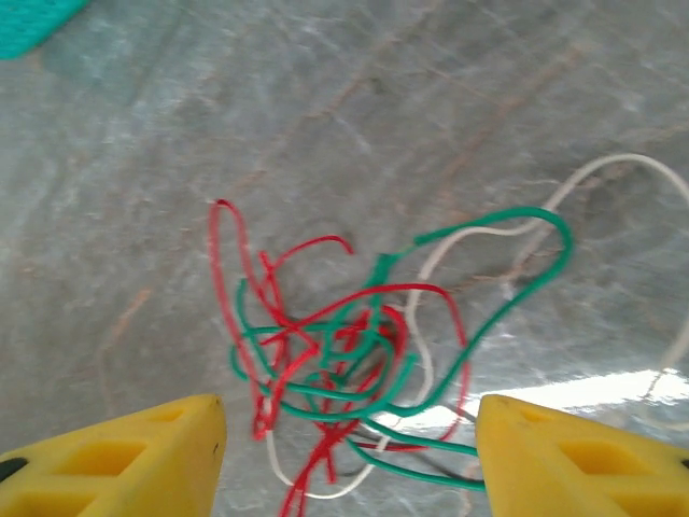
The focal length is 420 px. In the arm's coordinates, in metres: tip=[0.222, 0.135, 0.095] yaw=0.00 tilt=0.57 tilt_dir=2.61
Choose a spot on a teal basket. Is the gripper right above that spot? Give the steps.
Teal basket: pixel (27, 21)
Spot straight below the gripper: (452, 312)
Gap right in the image ≈ -0.224 m
Gap up in the image ≈ 0.135 m
Image right, in the arm's axes = (cos(yaw), sin(yaw)) = (cos(0.00), sin(0.00)) = (1.000, 0.000)
Image up, in the arm's axes = (-sin(yaw), cos(yaw)) = (0.000, 1.000)
Move = gap right × image right + gap up × image up = -0.224 × (1.000, 0.000) + 0.135 × (0.000, 1.000) = (-0.224, 0.135) m
New position = tip + move = (0.222, 0.135) + (-0.224, 0.135) = (-0.002, 0.270) m
Length of the move = √((-0.224)² + 0.135²) = 0.262 m
Lined up (within 0.02 m)? 0.262 ≥ 0.02, so no
